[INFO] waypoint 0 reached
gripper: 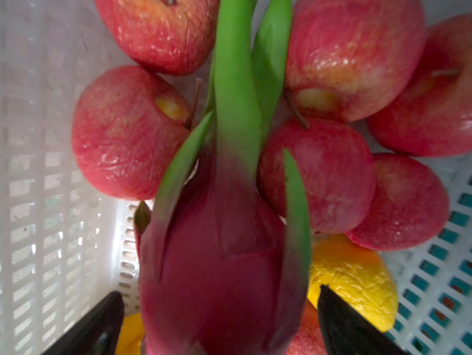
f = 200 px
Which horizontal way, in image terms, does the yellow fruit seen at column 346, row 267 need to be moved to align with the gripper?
Left

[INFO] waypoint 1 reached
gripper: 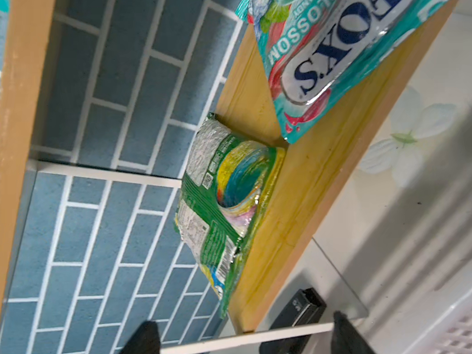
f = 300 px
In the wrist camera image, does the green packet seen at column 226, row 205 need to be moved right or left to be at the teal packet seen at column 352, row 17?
Right

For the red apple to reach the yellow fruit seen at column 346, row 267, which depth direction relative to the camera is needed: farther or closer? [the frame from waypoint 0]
Farther

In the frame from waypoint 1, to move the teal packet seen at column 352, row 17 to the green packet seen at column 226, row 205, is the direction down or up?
Down

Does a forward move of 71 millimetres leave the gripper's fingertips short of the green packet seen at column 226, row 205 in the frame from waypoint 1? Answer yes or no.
Yes

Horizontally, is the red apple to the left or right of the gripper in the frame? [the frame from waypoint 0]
Right

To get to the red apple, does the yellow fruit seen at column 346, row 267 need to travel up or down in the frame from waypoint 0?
Up

